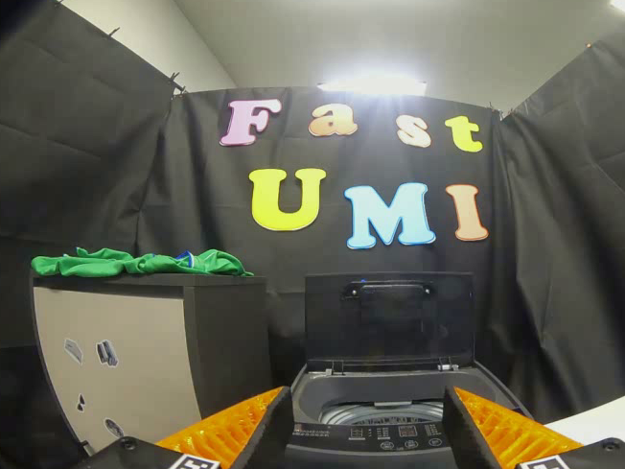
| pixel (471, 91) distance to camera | 2.66 m. |
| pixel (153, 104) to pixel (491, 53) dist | 2.67 m. |
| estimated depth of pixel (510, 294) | 1.08 m. |
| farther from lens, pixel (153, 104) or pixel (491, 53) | Pixel (491, 53). |
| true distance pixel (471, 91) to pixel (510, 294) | 2.70 m. |
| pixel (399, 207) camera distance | 1.23 m. |
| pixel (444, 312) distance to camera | 0.57 m. |
